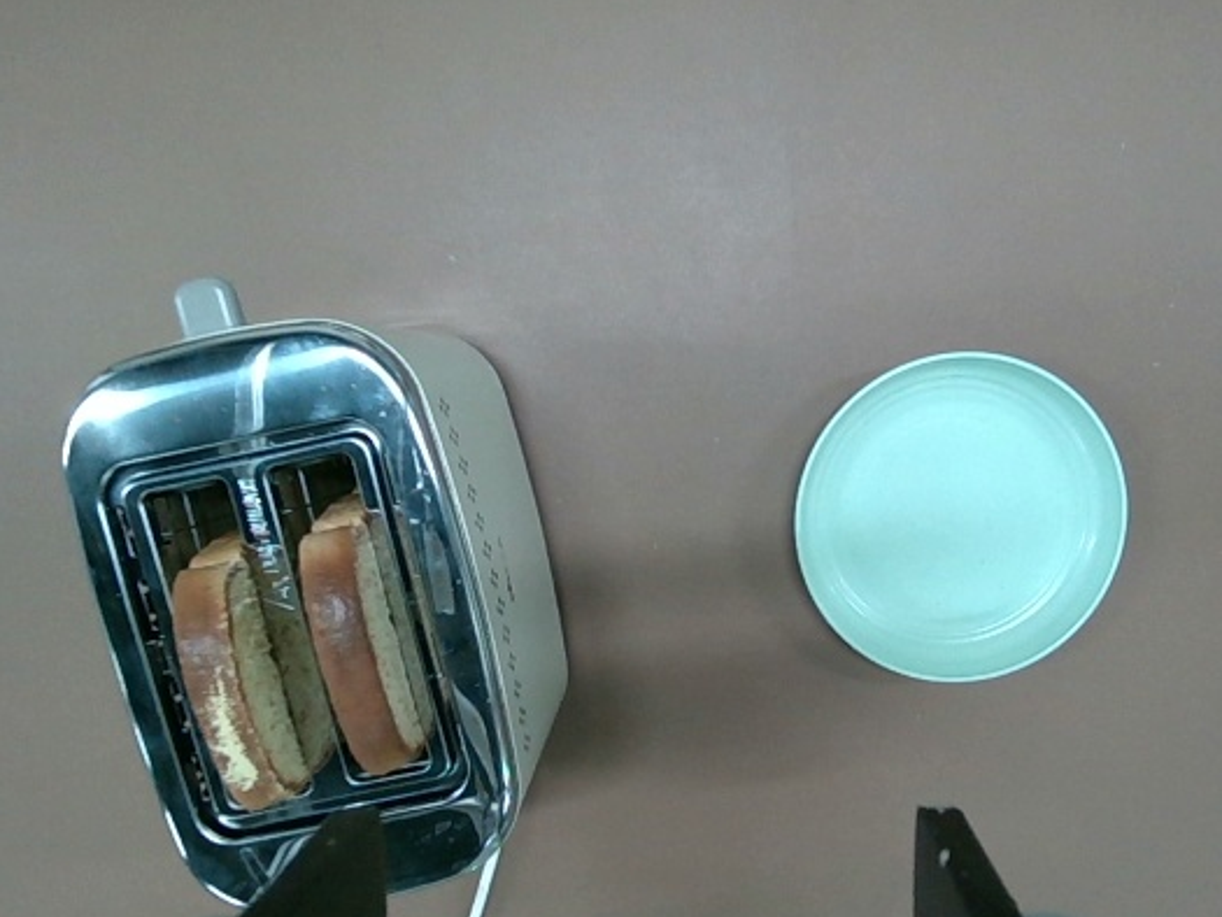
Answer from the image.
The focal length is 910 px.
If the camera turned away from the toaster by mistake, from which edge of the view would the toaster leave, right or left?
left
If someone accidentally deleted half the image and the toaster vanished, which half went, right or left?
left
